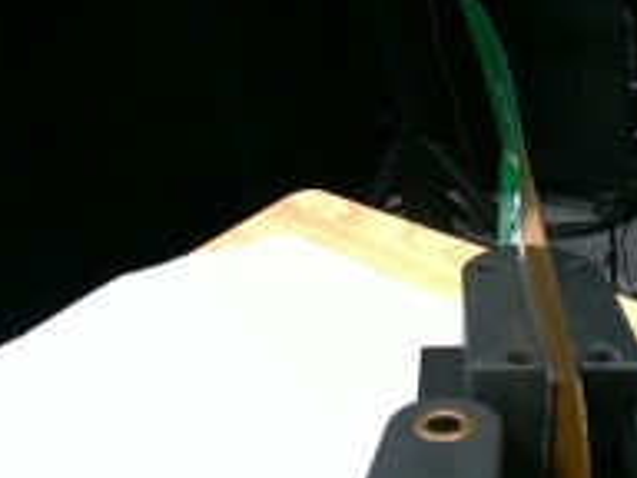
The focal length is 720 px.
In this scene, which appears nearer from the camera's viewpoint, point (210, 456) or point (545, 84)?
point (210, 456)

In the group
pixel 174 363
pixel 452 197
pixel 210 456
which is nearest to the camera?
pixel 210 456

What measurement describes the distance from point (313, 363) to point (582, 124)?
4.672 feet

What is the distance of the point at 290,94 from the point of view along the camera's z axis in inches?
58.11

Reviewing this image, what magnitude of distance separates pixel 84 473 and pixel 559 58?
4.881ft

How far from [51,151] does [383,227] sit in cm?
81.1

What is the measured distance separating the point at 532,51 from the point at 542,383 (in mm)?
1716

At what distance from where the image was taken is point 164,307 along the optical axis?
537mm

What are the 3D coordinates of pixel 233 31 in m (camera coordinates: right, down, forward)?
(-0.143, -0.373, 1.365)

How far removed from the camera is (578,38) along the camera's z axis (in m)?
1.56

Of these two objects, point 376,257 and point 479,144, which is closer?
point 376,257

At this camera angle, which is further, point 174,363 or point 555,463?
point 174,363

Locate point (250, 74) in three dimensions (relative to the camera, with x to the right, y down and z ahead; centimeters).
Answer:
(-11.7, -30.7, 140.9)

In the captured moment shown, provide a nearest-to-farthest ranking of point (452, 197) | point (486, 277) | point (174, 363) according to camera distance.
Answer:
point (486, 277)
point (174, 363)
point (452, 197)

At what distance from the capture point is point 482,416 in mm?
68

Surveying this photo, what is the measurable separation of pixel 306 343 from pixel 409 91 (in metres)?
1.02

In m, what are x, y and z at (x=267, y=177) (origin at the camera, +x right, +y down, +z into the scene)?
(-0.092, -0.121, 1.487)

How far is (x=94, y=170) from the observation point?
4.207ft

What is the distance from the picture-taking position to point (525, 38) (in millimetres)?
1649

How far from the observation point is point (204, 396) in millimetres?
442

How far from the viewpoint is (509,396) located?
73mm

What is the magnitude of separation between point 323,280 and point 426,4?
3.603 ft

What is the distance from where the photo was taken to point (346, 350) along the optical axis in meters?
0.44
